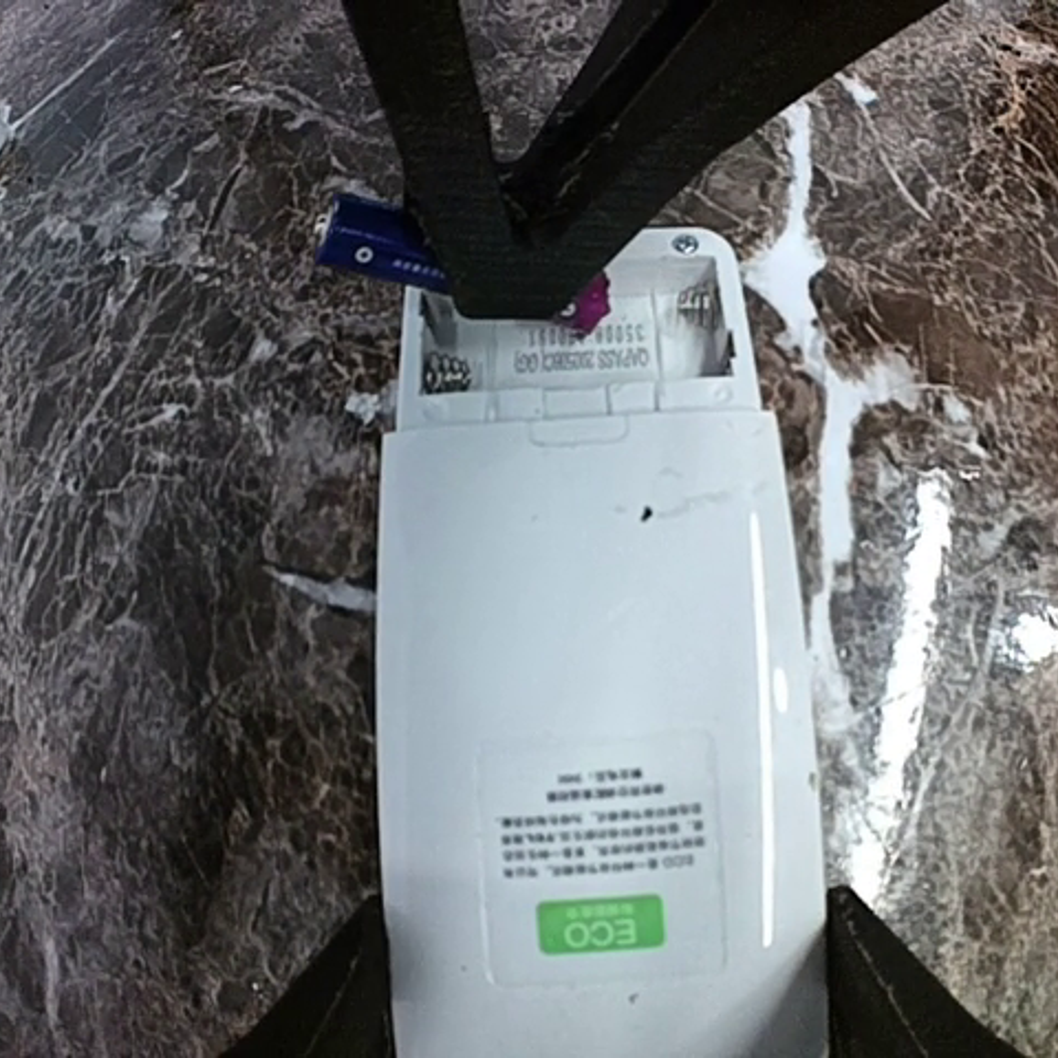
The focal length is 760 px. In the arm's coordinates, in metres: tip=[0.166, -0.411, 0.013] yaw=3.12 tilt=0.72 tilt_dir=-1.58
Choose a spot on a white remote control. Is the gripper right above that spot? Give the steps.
White remote control: at (594, 728)
Where the gripper would land: (614, 932)
Offset right in the picture ≈ -0.002 m
Offset up in the picture ≈ 0.028 m
Picture right, in the arm's axes = (cos(yaw), sin(yaw)) = (cos(3.12), sin(3.12)) = (-1.000, 0.022)
Picture up, in the arm's axes = (-sin(yaw), cos(yaw)) = (-0.022, -1.000)
Move = offset right · picture right + offset up · picture up = -0.002 · (-1.000, 0.022) + 0.028 · (-0.022, -1.000) = (0.001, -0.028) m
Goal = tip + move = (0.166, -0.411) + (0.001, -0.028) = (0.167, -0.439) m
Distance to move = √(0.001² + (-0.028)²) = 0.028 m
Lined up (within 0.02 m)? 0.028 ≥ 0.02, so no
